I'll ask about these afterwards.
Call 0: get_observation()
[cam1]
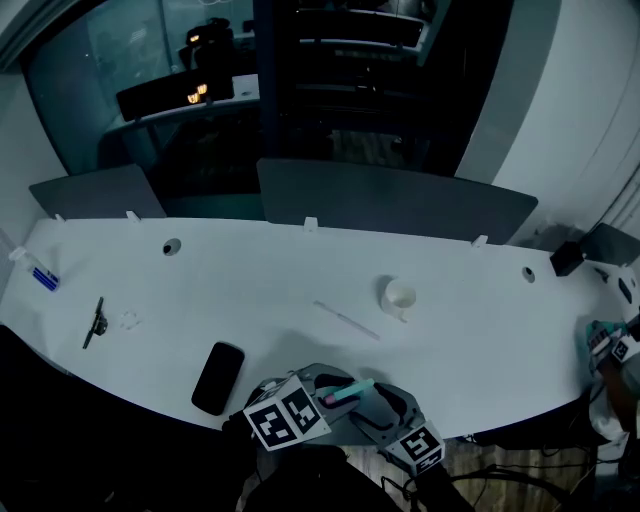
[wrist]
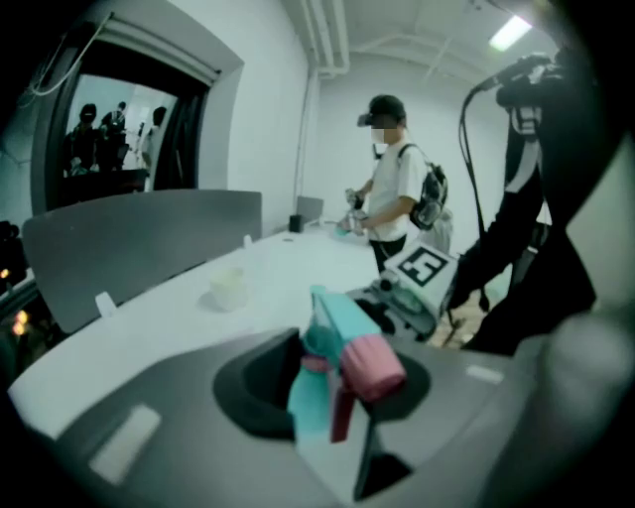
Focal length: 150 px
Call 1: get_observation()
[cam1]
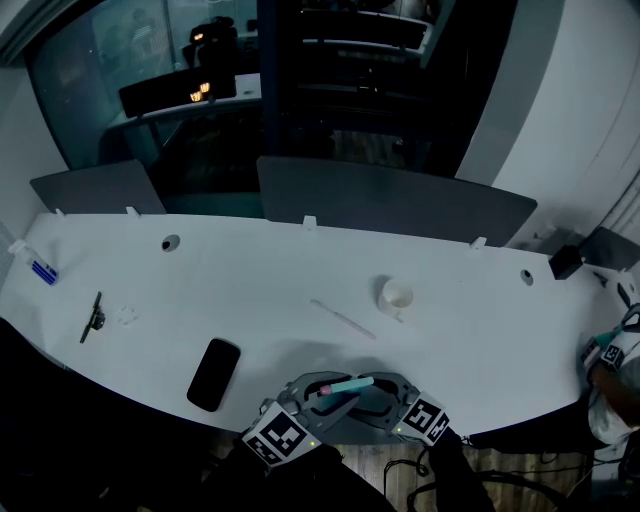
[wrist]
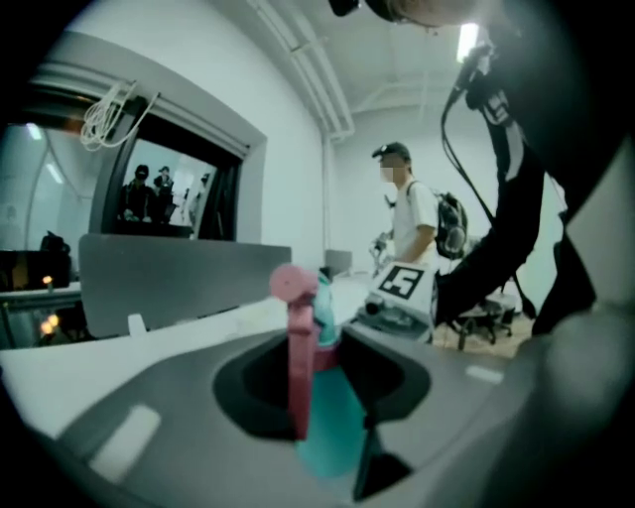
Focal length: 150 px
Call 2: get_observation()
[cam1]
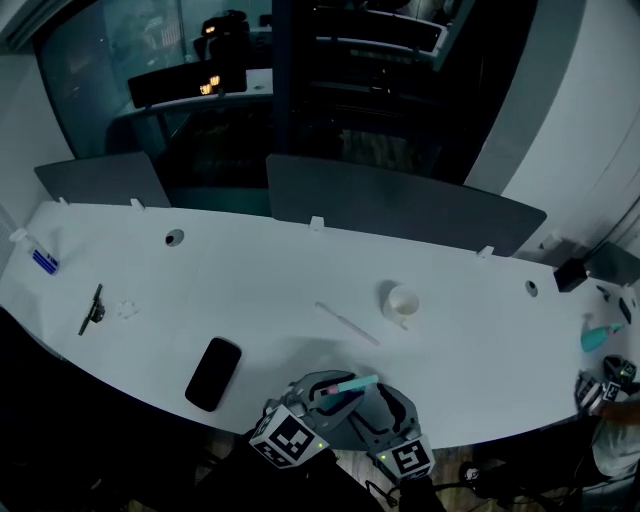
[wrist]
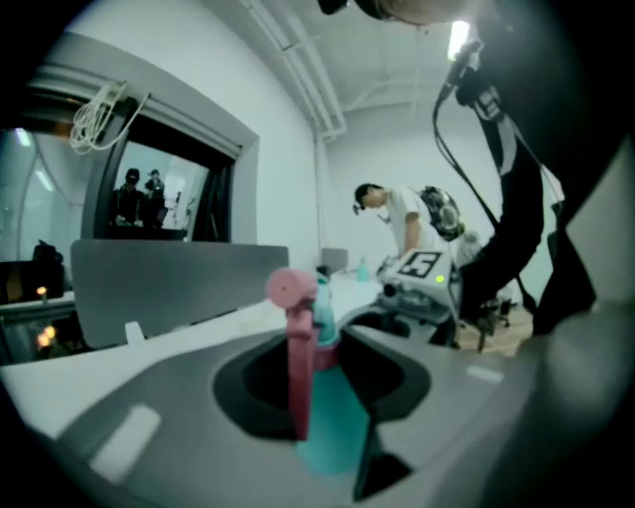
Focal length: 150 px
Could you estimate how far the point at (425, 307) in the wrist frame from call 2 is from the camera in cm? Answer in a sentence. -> The camera is 14.0cm from the point at (425, 307) in the wrist frame from call 2.
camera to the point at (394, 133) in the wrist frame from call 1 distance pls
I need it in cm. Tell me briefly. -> Around 168.8cm.
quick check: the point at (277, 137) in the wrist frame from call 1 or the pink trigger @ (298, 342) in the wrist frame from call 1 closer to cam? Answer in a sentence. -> That's the pink trigger @ (298, 342) in the wrist frame from call 1.
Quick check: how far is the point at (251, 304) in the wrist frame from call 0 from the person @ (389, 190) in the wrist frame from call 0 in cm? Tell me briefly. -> Close to 88.6cm.
